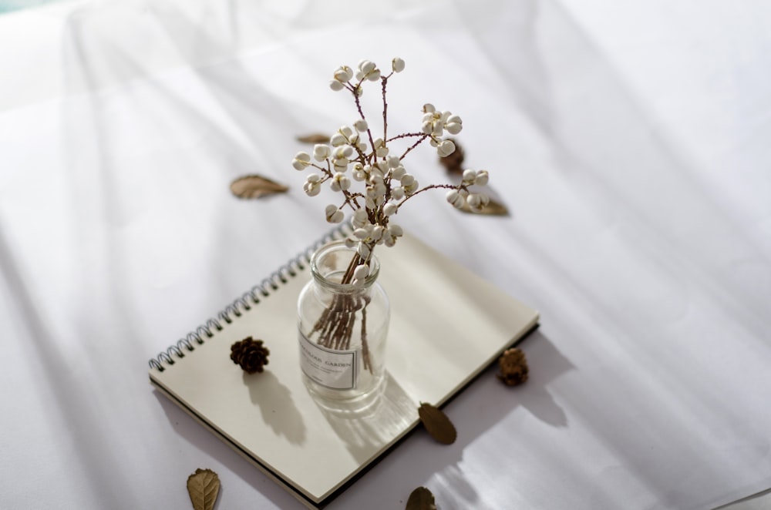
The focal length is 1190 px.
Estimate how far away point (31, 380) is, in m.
0.763
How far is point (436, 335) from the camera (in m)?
0.791
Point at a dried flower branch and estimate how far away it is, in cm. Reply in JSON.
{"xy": [375, 182], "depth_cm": 62.3}
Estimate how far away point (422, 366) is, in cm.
77.3
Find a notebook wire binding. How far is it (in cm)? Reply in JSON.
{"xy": [245, 301], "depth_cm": 80.6}
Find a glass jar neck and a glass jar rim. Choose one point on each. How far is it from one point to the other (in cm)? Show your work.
Glass jar neck: pixel (341, 268), depth ≈ 72.4 cm
Glass jar rim: pixel (352, 253), depth ≈ 72.0 cm
Gap in the image plane ≈ 1.2 cm
Depth gap = 72.4 − 72.0 = 0.4 cm
Straight-line distance = √(gap in the image plane² + depth gap²) = √(1.2² + 0.4²) = 1.3 cm
